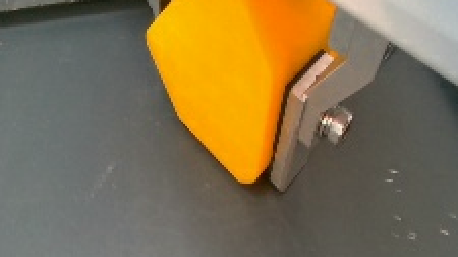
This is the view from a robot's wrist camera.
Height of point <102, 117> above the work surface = 0 millimeters
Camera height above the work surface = 116 millimeters
